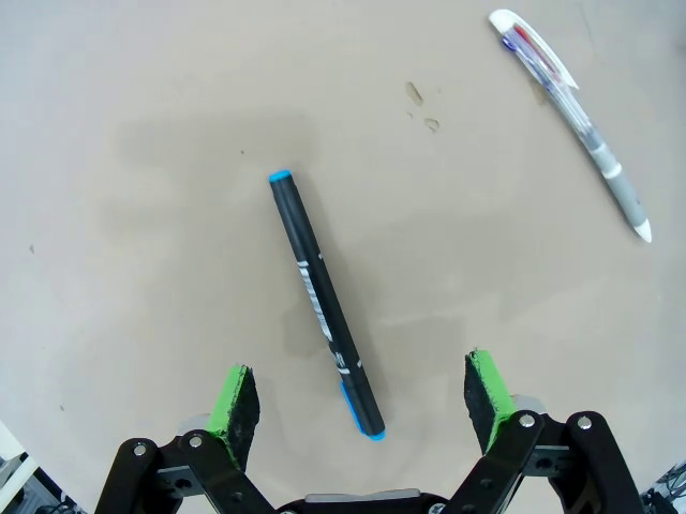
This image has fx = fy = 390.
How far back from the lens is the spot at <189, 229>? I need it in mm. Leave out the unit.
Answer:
152
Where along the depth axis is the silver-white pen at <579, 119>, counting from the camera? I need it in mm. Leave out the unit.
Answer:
144
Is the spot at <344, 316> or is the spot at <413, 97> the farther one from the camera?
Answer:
spot at <344, 316>
